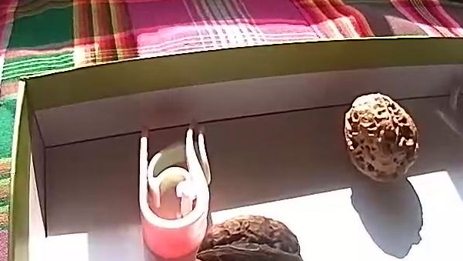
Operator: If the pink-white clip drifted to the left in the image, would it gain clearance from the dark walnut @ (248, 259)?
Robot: yes
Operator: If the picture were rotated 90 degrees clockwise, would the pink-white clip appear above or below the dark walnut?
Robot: above
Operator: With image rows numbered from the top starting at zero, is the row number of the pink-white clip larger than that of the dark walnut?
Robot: no
